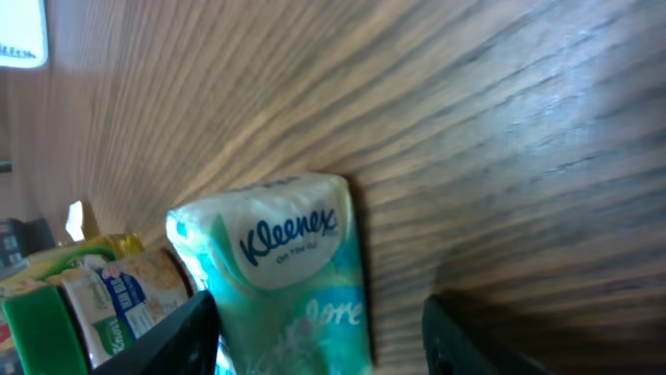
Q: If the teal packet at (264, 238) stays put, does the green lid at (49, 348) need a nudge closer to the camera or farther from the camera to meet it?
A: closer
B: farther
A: A: closer
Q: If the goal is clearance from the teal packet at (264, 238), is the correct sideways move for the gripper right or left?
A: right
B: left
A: A: right
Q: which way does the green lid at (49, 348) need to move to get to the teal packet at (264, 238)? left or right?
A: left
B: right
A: B: right
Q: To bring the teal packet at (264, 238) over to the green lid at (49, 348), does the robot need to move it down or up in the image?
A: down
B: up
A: A: down
